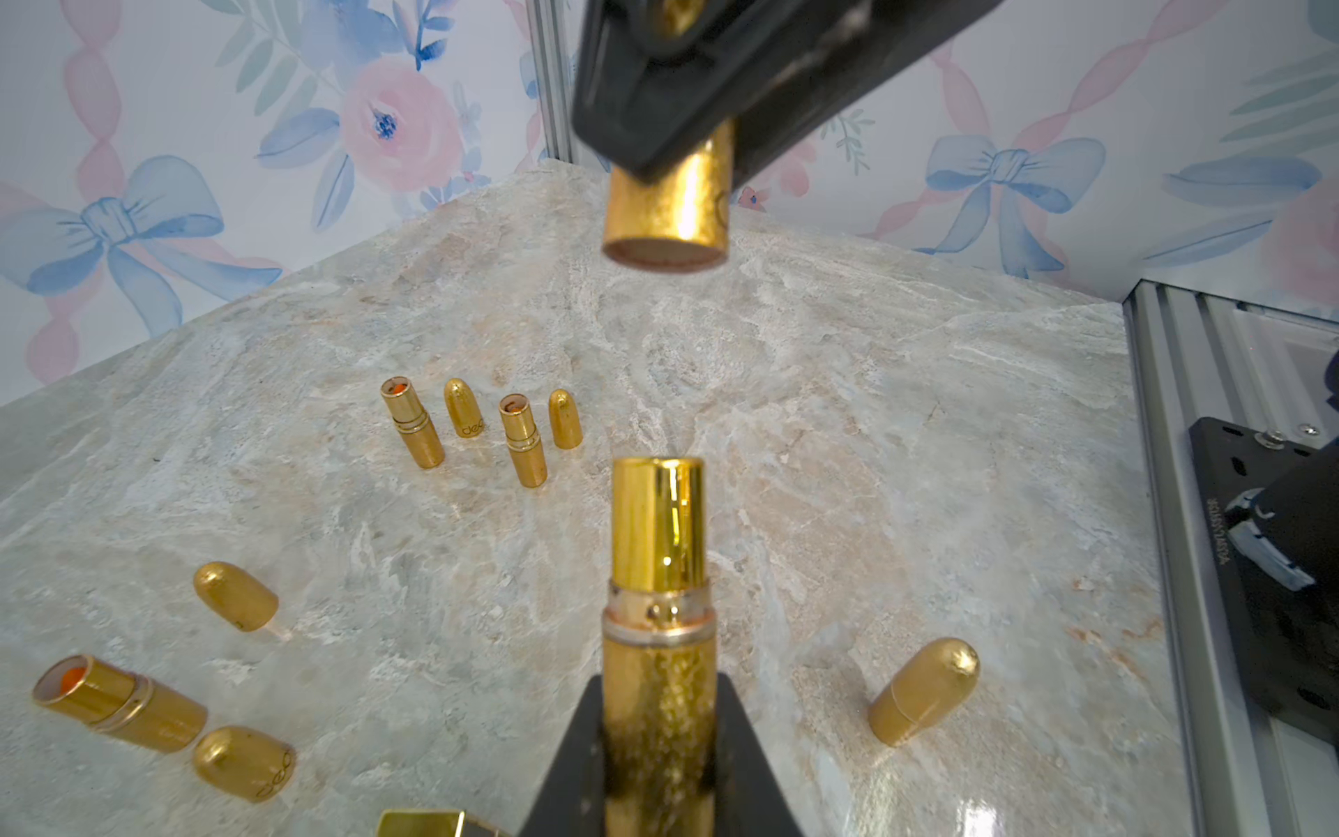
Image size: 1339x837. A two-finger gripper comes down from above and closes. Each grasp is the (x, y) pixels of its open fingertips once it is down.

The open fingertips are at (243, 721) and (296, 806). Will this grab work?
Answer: Yes

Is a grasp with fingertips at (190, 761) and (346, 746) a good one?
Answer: Yes

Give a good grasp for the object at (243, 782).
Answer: [[218, 834], [300, 710]]

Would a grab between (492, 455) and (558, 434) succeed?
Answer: Yes

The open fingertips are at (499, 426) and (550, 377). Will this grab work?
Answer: No

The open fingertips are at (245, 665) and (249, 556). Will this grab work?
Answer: Yes

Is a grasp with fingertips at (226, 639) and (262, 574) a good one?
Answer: Yes

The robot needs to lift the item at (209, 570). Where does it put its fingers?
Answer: [[208, 644], [287, 571]]

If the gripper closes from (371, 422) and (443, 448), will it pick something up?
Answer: Yes

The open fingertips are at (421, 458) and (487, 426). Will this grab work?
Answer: No

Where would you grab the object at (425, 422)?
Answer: [[380, 442], [448, 412]]

